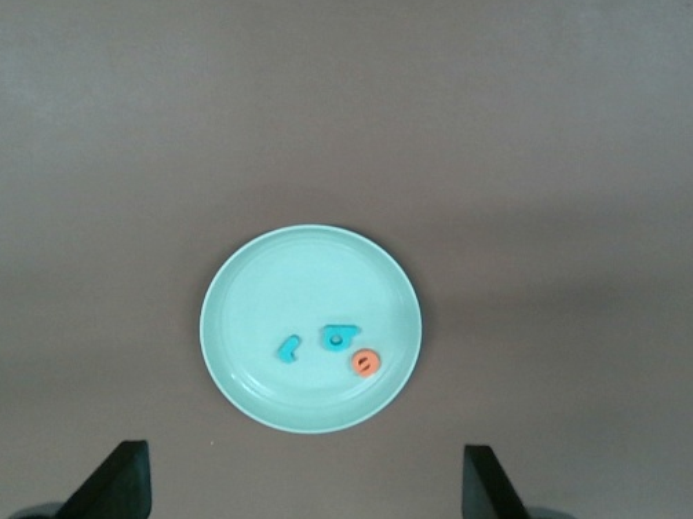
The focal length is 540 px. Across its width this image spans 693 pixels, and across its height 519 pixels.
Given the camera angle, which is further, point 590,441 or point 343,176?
point 590,441

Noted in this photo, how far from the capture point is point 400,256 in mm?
492

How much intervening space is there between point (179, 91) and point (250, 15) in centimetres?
8.6

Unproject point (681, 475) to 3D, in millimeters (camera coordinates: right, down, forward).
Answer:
(356, 230, 560)

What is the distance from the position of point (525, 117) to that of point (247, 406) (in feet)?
1.189

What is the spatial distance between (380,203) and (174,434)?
0.304 m

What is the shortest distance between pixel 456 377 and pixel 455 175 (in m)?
0.197

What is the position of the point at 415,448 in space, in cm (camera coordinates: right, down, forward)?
(7.0, 19.1, 53.9)

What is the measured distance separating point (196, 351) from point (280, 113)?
0.767ft

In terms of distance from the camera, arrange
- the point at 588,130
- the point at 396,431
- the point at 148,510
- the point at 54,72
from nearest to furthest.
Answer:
the point at 148,510, the point at 54,72, the point at 588,130, the point at 396,431

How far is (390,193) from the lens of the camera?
0.478 metres

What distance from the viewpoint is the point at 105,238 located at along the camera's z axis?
47.5 cm

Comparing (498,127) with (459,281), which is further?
(459,281)

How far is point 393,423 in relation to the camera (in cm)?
53.1

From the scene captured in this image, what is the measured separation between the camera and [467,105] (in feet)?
1.518

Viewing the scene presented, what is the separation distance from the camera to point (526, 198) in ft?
1.589

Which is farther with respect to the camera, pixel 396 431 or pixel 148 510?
pixel 396 431

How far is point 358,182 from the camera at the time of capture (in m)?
0.474

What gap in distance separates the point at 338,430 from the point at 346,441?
0.050 ft

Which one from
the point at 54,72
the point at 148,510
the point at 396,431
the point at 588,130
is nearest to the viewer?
the point at 148,510

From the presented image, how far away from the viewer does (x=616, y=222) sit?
0.493 meters

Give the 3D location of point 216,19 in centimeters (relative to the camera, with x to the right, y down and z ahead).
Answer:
(-10.7, -19.8, 43.8)

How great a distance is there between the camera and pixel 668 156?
481 mm
